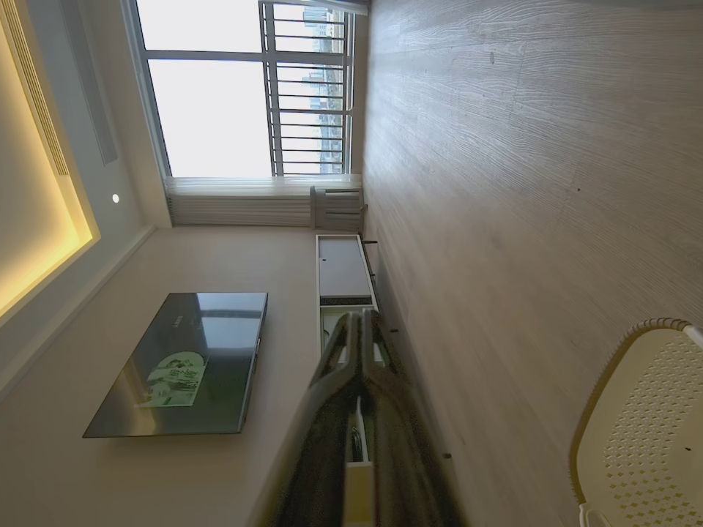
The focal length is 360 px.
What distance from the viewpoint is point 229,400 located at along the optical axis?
73.06 inches

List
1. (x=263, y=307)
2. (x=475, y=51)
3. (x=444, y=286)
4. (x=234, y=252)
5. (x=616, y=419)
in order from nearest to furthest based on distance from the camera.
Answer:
(x=616, y=419)
(x=475, y=51)
(x=444, y=286)
(x=263, y=307)
(x=234, y=252)

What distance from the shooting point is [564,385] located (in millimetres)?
729

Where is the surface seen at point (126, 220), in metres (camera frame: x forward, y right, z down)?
(3.625, -2.253, -0.428)

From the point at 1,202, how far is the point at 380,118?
2762 mm

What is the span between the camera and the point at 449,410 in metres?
1.432

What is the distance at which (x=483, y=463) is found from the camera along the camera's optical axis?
3.739 ft

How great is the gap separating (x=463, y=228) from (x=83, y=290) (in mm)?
3055

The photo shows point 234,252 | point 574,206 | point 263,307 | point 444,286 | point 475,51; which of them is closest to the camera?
point 574,206

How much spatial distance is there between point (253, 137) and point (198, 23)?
1135 millimetres

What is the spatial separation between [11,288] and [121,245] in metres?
1.139

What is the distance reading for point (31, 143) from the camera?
2764 millimetres

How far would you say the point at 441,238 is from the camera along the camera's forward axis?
1.460m

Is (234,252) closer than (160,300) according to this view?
No

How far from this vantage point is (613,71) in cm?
56.8

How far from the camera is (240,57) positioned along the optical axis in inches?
139.86

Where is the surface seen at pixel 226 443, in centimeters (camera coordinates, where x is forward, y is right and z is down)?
(174.8, -60.2, 87.0)

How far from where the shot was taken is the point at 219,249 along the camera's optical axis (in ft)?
11.374

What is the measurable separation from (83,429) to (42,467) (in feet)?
0.712

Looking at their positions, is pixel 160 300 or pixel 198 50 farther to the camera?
pixel 198 50

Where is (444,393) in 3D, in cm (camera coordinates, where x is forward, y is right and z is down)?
(149.9, 38.9, 54.2)

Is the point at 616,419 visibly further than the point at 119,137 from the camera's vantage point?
No

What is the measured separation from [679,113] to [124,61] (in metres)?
4.110
